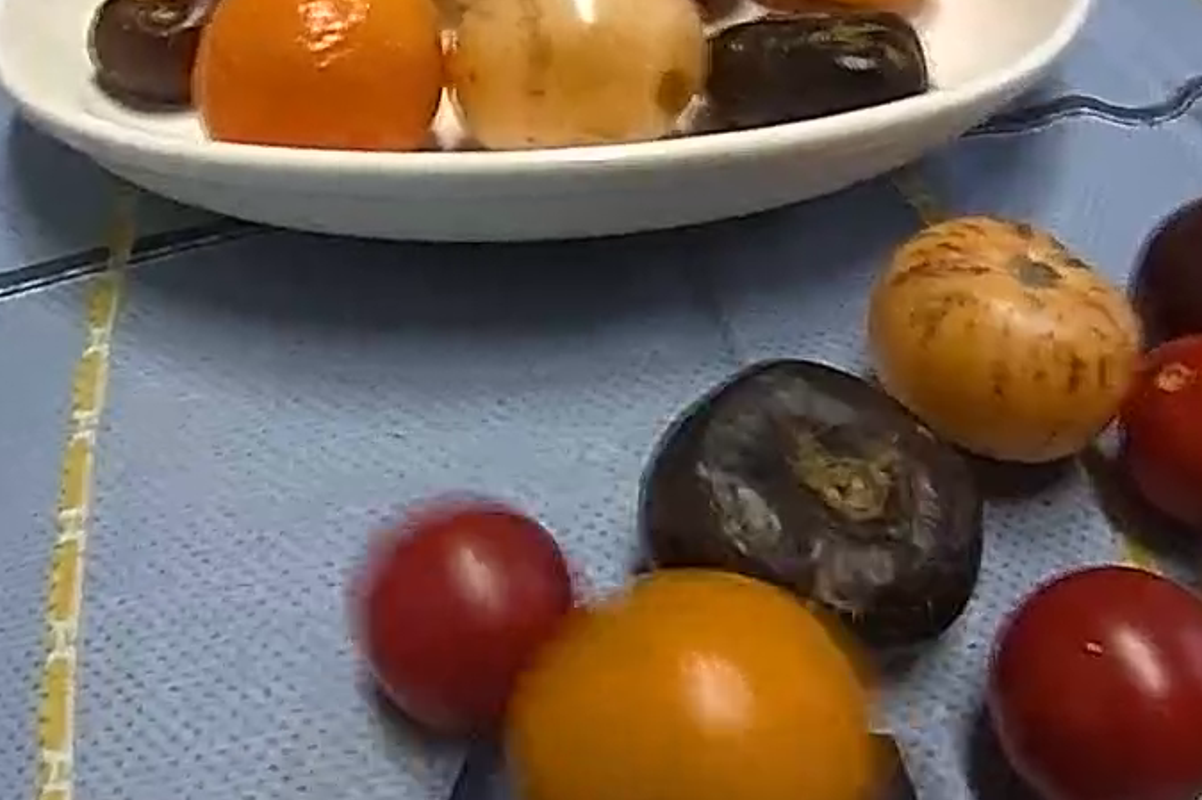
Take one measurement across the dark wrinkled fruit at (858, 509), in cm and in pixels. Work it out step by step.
Physical size ≈ 4.3 cm
Opposite edges: (663, 437), (981, 555)
Size in the image = √((981 − 663)² + (555 − 437)²) = 339 px
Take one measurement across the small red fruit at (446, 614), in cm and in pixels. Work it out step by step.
Physical size ≈ 2.8 cm
Opposite edges: (389, 705), (515, 508)
Size in the image = √((515 − 389)² + (705 − 508)²) = 234 px
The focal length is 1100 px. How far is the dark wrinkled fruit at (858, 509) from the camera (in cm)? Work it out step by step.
Depth = focal length × physical size ÷ size in the image = 1100 × 4.3 ÷ 339 = 14.0 cm
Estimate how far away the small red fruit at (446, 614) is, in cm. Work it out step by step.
Depth = focal length × physical size ÷ size in the image = 1100 × 2.8 ÷ 234 = 13.2 cm
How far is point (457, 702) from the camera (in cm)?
12.2
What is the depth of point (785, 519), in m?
0.131
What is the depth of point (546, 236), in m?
0.168
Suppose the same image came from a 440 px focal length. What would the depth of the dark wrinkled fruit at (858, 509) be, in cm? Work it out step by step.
Depth = focal length × physical size ÷ size in the image = 440 × 4.3 ÷ 339 = 5.6 cm
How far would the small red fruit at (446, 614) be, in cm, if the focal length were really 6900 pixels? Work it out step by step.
Depth = focal length × physical size ÷ size in the image = 6900 × 2.8 ÷ 234 = 82.6 cm
